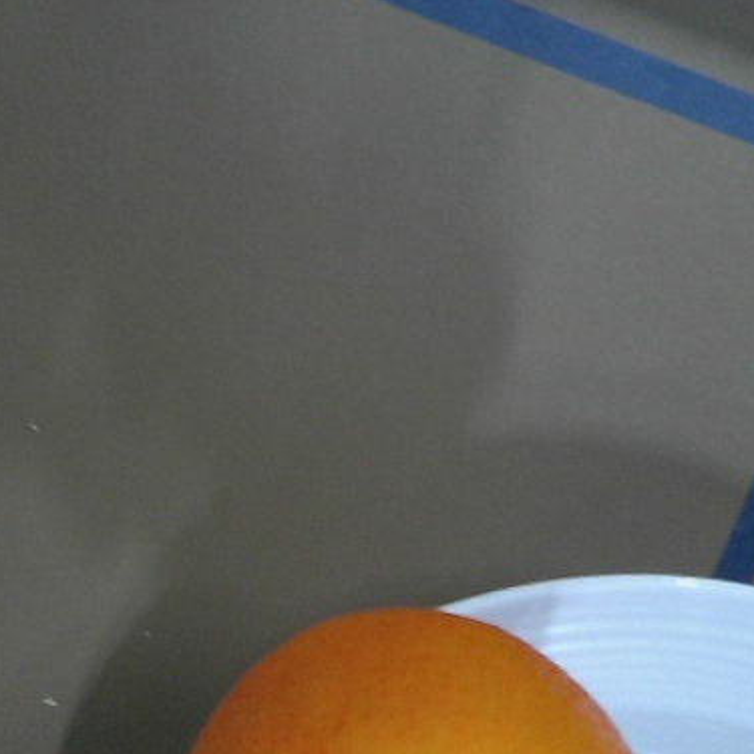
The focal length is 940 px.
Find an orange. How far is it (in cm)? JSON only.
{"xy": [397, 714], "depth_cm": 12.3}
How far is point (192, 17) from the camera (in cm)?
19.3
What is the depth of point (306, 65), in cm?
19.5
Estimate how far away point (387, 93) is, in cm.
19.7
